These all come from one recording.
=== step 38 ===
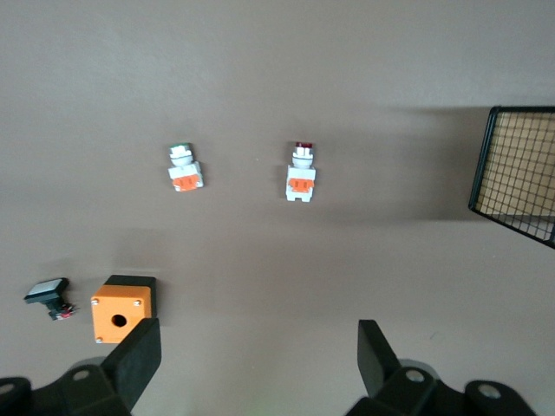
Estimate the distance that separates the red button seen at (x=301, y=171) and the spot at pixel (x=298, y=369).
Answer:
My estimate is 36.7 cm.
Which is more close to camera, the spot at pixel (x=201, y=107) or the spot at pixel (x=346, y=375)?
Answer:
The spot at pixel (x=201, y=107) is closer to the camera.
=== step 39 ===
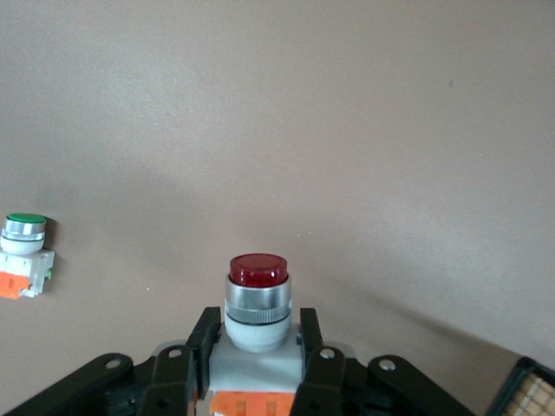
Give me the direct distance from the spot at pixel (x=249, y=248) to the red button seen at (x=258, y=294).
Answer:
I get 16.3 cm.
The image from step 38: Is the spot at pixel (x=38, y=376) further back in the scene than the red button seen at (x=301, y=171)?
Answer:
Yep.
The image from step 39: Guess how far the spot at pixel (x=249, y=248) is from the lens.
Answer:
29.0 cm.
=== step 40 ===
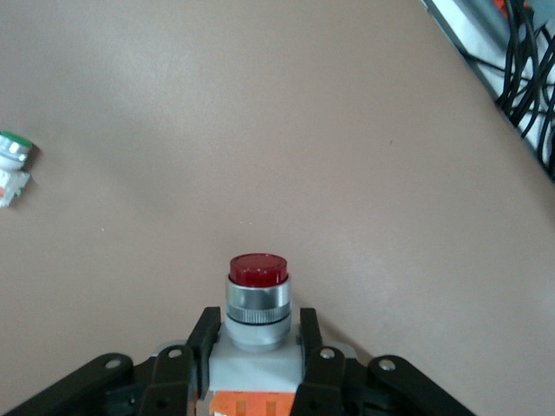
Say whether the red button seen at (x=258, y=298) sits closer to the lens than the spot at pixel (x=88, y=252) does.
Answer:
Yep.
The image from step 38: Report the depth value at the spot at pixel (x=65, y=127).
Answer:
I'd estimate 45.2 cm.
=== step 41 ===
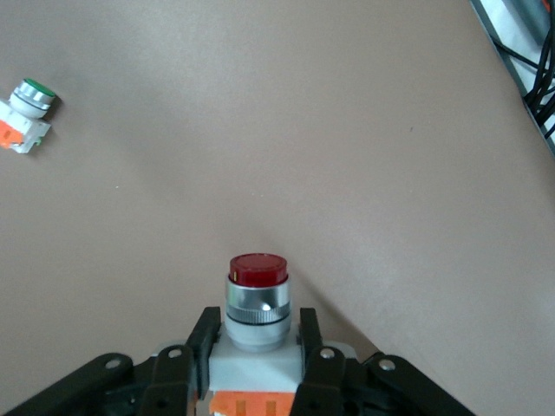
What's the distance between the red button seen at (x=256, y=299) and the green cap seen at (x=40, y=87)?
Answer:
They're about 31.3 cm apart.
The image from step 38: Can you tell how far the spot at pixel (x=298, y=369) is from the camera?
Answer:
Around 60.5 cm.
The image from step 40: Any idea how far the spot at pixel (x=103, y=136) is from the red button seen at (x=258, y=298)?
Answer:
27.8 cm or so.
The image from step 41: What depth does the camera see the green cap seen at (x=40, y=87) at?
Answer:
30.6 cm or so.
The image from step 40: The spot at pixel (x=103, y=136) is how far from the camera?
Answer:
The camera is 32.5 cm from the spot at pixel (x=103, y=136).
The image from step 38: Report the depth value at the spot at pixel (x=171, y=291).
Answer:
I'd estimate 53.9 cm.
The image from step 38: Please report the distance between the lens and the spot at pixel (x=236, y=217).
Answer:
I'd say 51.0 cm.
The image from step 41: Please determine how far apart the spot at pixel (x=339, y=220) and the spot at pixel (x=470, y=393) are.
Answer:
roughly 29.1 cm
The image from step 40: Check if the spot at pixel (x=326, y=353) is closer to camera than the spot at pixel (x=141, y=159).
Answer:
Yep.
